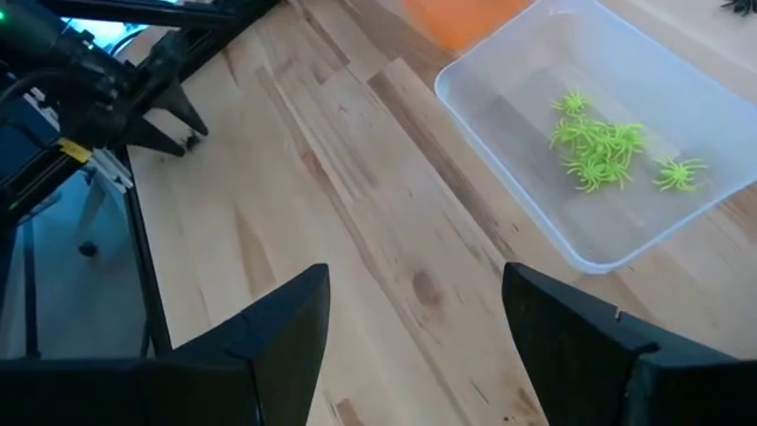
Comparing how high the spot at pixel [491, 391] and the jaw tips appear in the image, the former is lower.
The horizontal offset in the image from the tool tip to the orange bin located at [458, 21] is 0.06 meters to the right.
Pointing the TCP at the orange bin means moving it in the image up.
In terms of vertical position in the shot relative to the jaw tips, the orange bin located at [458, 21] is further up.
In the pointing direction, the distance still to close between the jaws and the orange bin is 0.31 meters.
